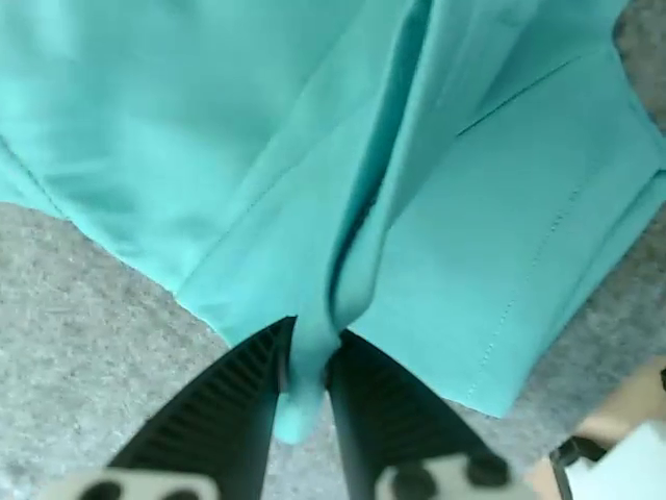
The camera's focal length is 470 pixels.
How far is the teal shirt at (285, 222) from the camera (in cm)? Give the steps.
Physical size ≈ 20.1 cm
Edge pixels: (72, 222), (647, 222)
Apparent size = 647 - 72 = 575 px
Distance = focal length * physical size / apparent size = 470 * 20.1 / 575 = 16.4 cm
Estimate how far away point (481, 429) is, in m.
0.192
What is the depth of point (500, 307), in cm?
17.6
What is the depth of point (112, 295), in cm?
19.7
